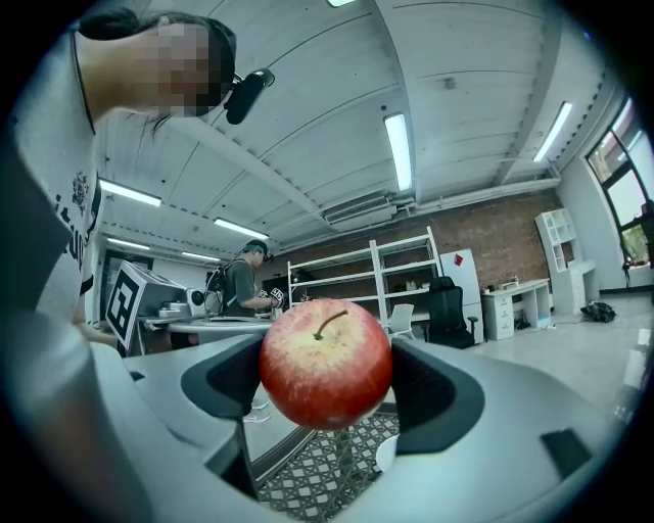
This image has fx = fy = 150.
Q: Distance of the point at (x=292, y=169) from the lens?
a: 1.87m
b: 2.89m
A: a
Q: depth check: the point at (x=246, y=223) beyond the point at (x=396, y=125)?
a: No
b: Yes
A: b
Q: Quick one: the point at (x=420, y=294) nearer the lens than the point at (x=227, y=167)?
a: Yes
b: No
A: b
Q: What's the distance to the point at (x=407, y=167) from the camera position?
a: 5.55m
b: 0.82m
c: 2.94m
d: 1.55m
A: d
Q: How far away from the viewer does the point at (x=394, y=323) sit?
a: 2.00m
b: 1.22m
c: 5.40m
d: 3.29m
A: a
